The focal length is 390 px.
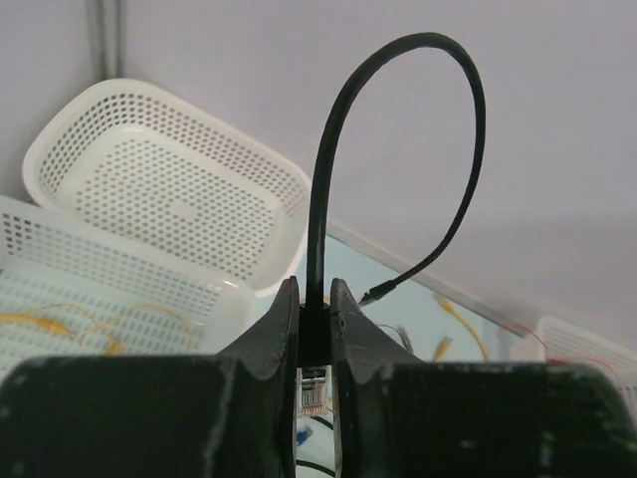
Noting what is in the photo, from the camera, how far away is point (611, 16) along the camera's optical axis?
13.33 inches

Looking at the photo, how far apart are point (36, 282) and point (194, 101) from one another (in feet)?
1.049

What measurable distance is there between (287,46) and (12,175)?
0.368m

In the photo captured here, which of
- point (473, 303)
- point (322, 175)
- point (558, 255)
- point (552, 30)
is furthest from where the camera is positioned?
point (473, 303)

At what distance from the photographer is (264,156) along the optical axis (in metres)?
0.607

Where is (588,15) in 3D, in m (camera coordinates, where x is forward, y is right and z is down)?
(0.343, 0.237, -0.201)

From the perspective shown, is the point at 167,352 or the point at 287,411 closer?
the point at 287,411

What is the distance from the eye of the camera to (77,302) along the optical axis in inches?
18.95

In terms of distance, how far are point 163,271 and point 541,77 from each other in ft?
1.546

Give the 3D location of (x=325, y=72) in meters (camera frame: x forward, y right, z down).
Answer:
(0.466, 0.005, -0.204)

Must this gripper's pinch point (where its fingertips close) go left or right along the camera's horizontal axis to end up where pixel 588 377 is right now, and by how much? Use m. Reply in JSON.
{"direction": "right", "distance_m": 0.025}

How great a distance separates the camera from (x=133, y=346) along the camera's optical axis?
1.605 feet

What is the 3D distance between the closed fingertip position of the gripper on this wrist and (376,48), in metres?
0.361

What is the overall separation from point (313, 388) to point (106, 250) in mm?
412

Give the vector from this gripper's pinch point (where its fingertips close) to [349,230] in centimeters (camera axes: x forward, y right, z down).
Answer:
(57.1, 5.3, -3.9)

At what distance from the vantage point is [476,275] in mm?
724

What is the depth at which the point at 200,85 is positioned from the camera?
54.2 centimetres

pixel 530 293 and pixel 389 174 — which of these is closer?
pixel 389 174

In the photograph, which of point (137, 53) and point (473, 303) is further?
point (473, 303)

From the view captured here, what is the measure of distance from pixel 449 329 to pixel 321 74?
20.04 inches

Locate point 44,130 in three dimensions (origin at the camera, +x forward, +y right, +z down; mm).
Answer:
(468, -338, -135)

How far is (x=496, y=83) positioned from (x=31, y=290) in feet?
1.929

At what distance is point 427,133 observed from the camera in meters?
0.495

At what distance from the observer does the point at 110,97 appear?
0.541 metres

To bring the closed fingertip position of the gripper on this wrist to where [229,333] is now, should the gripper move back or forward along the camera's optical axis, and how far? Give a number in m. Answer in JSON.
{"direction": "forward", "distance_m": 0.340}

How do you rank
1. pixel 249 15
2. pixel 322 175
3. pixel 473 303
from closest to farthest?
1. pixel 322 175
2. pixel 249 15
3. pixel 473 303

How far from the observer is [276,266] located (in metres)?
0.572
